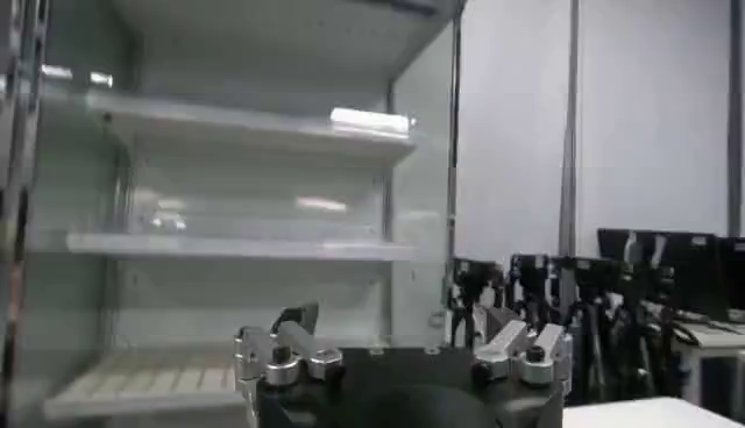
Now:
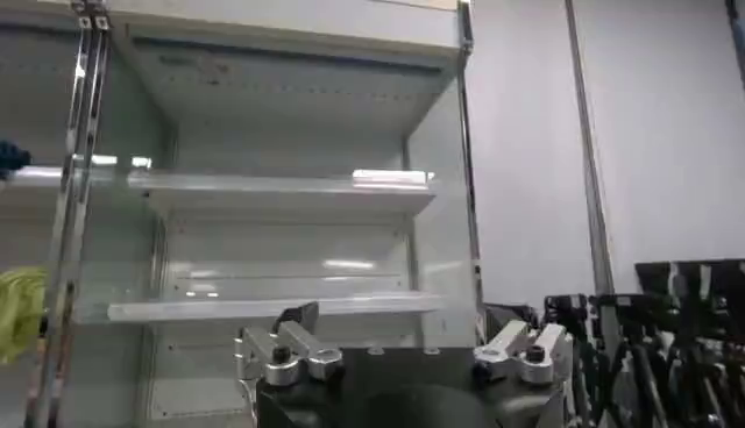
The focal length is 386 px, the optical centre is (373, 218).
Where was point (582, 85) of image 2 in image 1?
[577, 43]
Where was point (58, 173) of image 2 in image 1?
[2, 81]
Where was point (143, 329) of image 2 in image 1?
[105, 258]
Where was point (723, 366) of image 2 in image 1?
[659, 328]
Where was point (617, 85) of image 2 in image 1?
[612, 47]
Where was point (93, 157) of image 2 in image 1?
[43, 67]
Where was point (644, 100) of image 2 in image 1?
[635, 66]
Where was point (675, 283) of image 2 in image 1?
[631, 250]
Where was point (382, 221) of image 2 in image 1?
[360, 167]
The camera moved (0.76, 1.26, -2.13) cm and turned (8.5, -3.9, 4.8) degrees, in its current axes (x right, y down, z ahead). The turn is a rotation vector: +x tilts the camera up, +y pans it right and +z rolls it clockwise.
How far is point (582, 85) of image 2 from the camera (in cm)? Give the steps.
Match in image 1: (577, 43)
Lens distortion: small
With the camera's turn undone = (577, 43) rotated by (-8.5, 3.9, -4.8) degrees = (586, 86)
Disparity in x = 586 − 582 = 4 px, too small to triangulate
Depth by eye ≈ 207.2 cm
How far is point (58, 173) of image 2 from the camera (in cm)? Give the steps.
Match in image 1: (2, 81)
Lens distortion: small
With the camera's turn undone = (2, 81) rotated by (-8.5, 3.9, -4.8) degrees = (54, 176)
Disparity in x = 54 − 58 = -4 px, too small to triangulate
Depth by eye ≈ 101.5 cm
